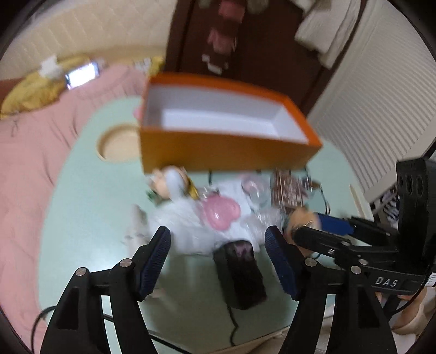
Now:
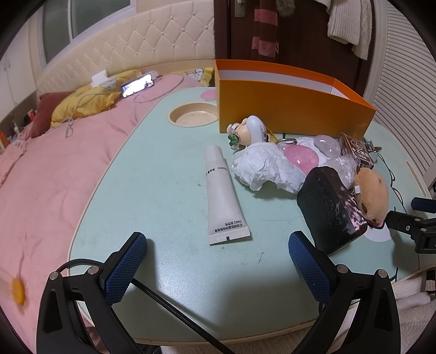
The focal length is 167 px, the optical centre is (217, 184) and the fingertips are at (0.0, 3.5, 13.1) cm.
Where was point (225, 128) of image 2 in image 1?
[148, 170]
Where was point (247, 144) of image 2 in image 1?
[166, 198]
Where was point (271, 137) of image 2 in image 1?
[192, 191]
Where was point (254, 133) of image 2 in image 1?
[172, 191]
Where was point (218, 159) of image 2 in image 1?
[136, 224]
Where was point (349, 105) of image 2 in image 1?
[289, 145]
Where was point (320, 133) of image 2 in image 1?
[253, 170]
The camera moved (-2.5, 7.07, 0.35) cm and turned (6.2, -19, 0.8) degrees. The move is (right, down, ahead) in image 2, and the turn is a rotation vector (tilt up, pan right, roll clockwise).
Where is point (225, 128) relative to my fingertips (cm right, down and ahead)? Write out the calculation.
In image 1: (148, 170)
Lens distortion: small
With the camera's turn undone = (148, 170) rotated by (-6.2, 19, -0.8) degrees = (207, 189)
Shift in y = 189 − 128 = 61 px
Pixels from centre = 189 − 184 = 5 px
Depth = (focal length × move down − pixels from centre × move ahead) ÷ shift = (167 × 7.07 − 5 × 0.35) ÷ 61 = (1180.69 − 1.75) ÷ 61 = 1178.94 ÷ 61 = 19.3 cm
Right of the camera ≈ 0.9 cm
Down from the camera ≈ -6.8 cm
Offset = (right, down, depth) − fingertips = (0.9, -6.8, 19.3) − (0.0, 3.5, 13.1) = (0.9, -10.3, 6.2) cm
Would closing now pinch that exact spot? no
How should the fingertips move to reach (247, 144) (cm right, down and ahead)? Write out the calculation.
In image 1: (166, 198)
Lens distortion: small
With the camera's turn undone = (166, 198) rotated by (-6.2, 19, -0.8) degrees = (223, 216)
Shift in y = 216 − 144 = 72 px
Pixels from centre = 216 − 184 = 32 px
Depth = (focal length × move down − pixels from centre × move ahead) ÷ shift = (167 × 7.07 − 32 × 0.35) ÷ 72 = (1180.69 − 11.2) ÷ 72 = 1169.49 ÷ 72 = 16.2 cm
Right of the camera ≈ 2.9 cm
Down from the camera ≈ -4.1 cm
Offset = (right, down, depth) − fingertips = (2.9, -4.1, 16.2) − (0.0, 3.5, 13.1) = (2.9, -7.6, 3.1) cm
Would closing now pinch that exact spot? no
